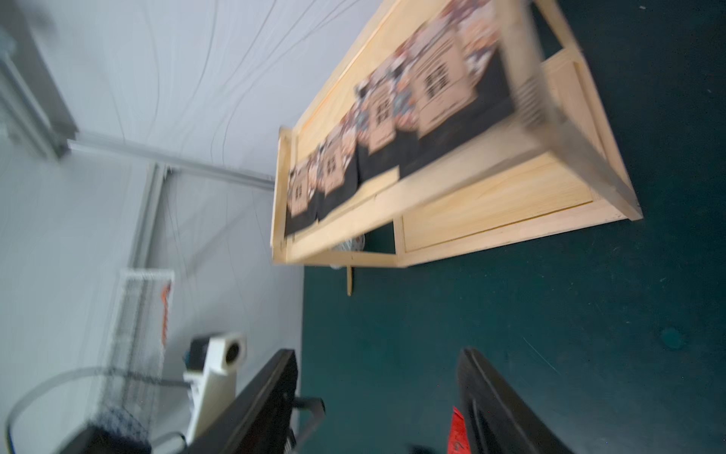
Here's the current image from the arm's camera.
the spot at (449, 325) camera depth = 363 millimeters.
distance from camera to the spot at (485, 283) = 332 millimeters.
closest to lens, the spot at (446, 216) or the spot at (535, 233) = The spot at (535, 233).
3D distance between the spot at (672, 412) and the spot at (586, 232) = 144 millimeters.
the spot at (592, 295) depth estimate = 248 millimeters.
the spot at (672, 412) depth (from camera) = 200 millimeters.
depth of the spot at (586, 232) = 259 millimeters.
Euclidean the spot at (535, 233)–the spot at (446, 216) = 119 millimeters.
